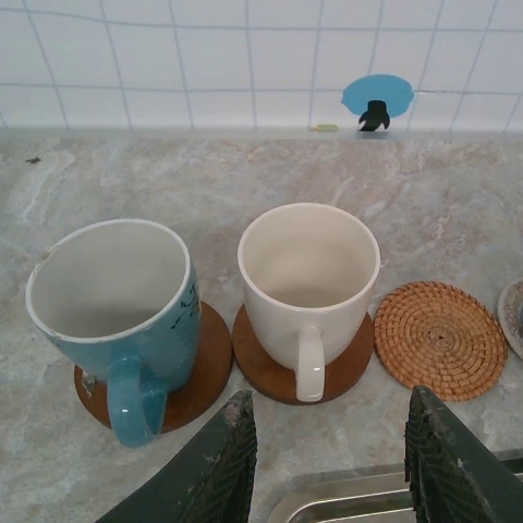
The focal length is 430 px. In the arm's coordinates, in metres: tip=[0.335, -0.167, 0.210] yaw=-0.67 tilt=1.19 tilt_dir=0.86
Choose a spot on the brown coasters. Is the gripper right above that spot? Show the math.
Brown coasters: at (343, 365)
Going straight down, the gripper lands: below the picture
Gap right in the picture ≈ 0.029 m
Gap up in the picture ≈ 0.111 m
Picture right, in the arm's axes = (cos(yaw), sin(yaw)) = (cos(-0.67), sin(-0.67)) = (0.784, -0.621)
Picture up, in the arm's axes = (-sin(yaw), cos(yaw)) = (0.621, 0.784)
Move = gap right · picture right + gap up · picture up = 0.029 · (0.784, -0.621) + 0.111 · (0.621, 0.784) = (0.092, 0.069) m
Goal = tip + move = (0.335, -0.167) + (0.092, 0.069) = (0.427, -0.098) m
Distance to move = √(0.092² + 0.069²) = 0.115 m
Lined up (within 0.02 m)? 0.115 ≥ 0.02, so no
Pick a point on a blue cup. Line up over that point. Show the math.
Blue cup: at (109, 294)
Going straight down, the gripper lands: below the picture
Gap right in the picture ≈ -0.127 m
Gap up in the picture ≈ 0.125 m
Picture right, in the arm's axes = (cos(yaw), sin(yaw)) = (cos(-0.67), sin(-0.67)) = (0.784, -0.621)
Picture up, in the arm's axes = (-sin(yaw), cos(yaw)) = (0.621, 0.784)
Move = gap right · picture right + gap up · picture up = -0.127 · (0.784, -0.621) + 0.125 · (0.621, 0.784) = (-0.022, 0.177) m
Goal = tip + move = (0.335, -0.167) + (-0.022, 0.177) = (0.313, 0.010) m
Distance to move = √((-0.022)² + 0.177²) = 0.178 m
Lined up already (within 0.02 m)? 0.178 ≥ 0.02, so no
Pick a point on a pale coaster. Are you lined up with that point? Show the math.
Pale coaster: at (514, 318)
Going straight down, the gripper lands: below the picture
Gap right in the picture ≈ 0.174 m
Gap up in the picture ≈ 0.158 m
Picture right, in the arm's axes = (cos(yaw), sin(yaw)) = (cos(-0.67), sin(-0.67)) = (0.784, -0.621)
Picture up, in the arm's axes = (-sin(yaw), cos(yaw)) = (0.621, 0.784)
Move = gap right · picture right + gap up · picture up = 0.174 · (0.784, -0.621) + 0.158 · (0.621, 0.784) = (0.235, 0.016) m
Goal = tip + move = (0.335, -0.167) + (0.235, 0.016) = (0.570, -0.151) m
Distance to move = √(0.235² + 0.016²) = 0.236 m
Lined up (within 0.02 m)? 0.236 ≥ 0.02, so no
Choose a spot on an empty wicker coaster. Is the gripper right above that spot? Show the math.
Empty wicker coaster: at (440, 338)
Going straight down, the gripper lands: below the picture
Gap right in the picture ≈ 0.110 m
Gap up in the picture ≈ 0.140 m
Picture right, in the arm's axes = (cos(yaw), sin(yaw)) = (cos(-0.67), sin(-0.67)) = (0.784, -0.621)
Picture up, in the arm's axes = (-sin(yaw), cos(yaw)) = (0.621, 0.784)
Move = gap right · picture right + gap up · picture up = 0.110 · (0.784, -0.621) + 0.140 · (0.621, 0.784) = (0.173, 0.041) m
Goal = tip + move = (0.335, -0.167) + (0.173, 0.041) = (0.508, -0.126) m
Distance to move = √(0.173² + 0.041²) = 0.178 m
Lined up (within 0.02 m)? 0.178 ≥ 0.02, so no
